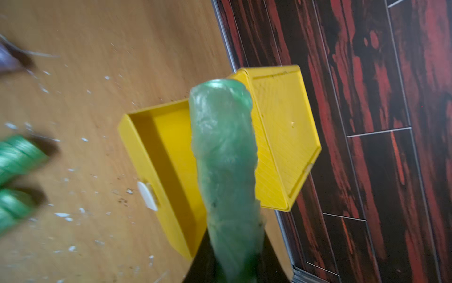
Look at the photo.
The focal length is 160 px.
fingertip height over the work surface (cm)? I'd estimate 25.6 cm.
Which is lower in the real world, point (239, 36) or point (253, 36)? It's point (239, 36).
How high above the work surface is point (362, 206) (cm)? It's 26.2 cm up.
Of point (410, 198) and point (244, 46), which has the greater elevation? Point (410, 198) is higher.
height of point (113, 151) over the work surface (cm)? It's 0.0 cm up.
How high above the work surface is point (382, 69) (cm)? It's 35.0 cm up.
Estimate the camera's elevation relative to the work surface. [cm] It's 33.0 cm up.
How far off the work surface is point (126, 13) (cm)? Its height is 0.0 cm.
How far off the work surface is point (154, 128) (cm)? It's 7.7 cm up.
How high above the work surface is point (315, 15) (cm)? Its height is 25.8 cm.
